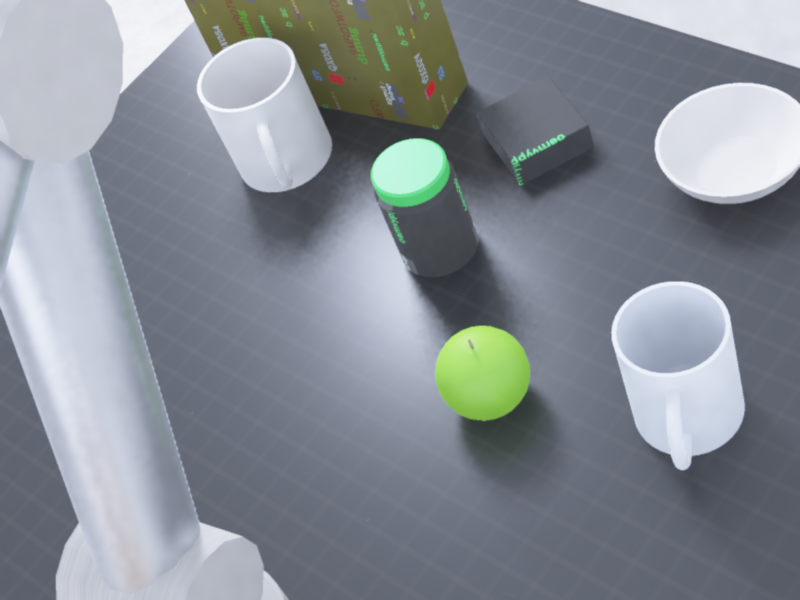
I'd like the distance from the camera to the mug near <269, 128>.
Options: 2.8 m | 1.3 m
1.3 m
Which of these is closer to the viewer: the spot at pixel <84, 158> or the jar near <424, 208>?
Options: the jar near <424, 208> | the spot at pixel <84, 158>
the spot at pixel <84, 158>
Which has the larger distance to the camera, the spot at pixel <170, 212> or the spot at pixel <395, 188>?
Options: the spot at pixel <170, 212> | the spot at pixel <395, 188>
the spot at pixel <170, 212>
Please report the distance between the lens and the bowl near <731, 142>.
Options: 0.3 m | 0.1 m | 1.2 m | 0.6 m
1.2 m
